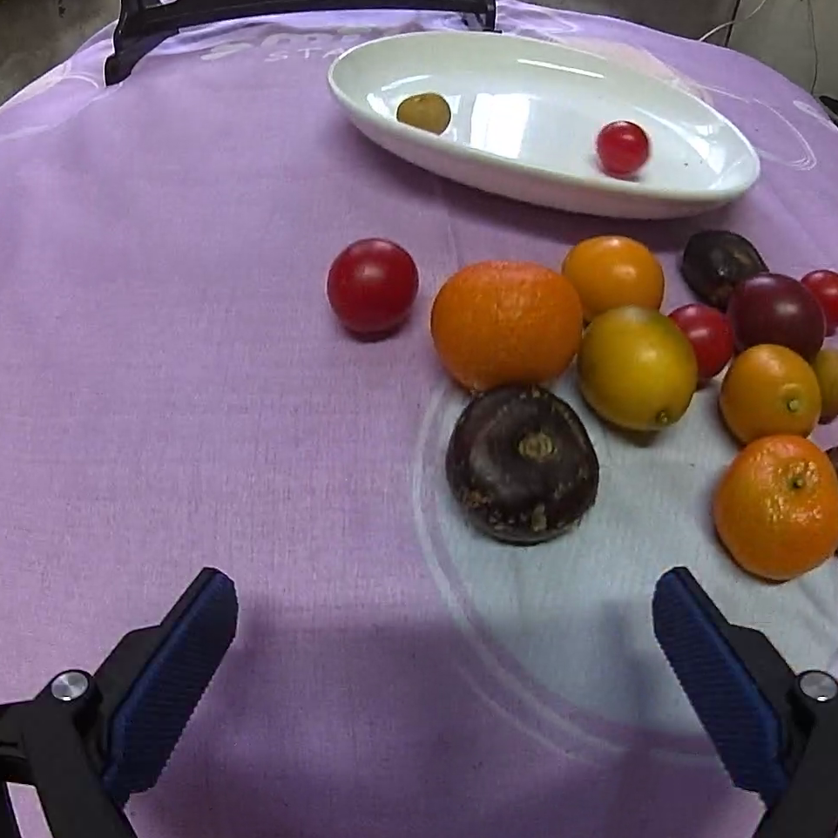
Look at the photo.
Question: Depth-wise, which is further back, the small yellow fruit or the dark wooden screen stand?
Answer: dark wooden screen stand

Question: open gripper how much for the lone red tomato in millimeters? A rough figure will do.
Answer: 30

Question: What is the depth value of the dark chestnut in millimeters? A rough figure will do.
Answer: 134

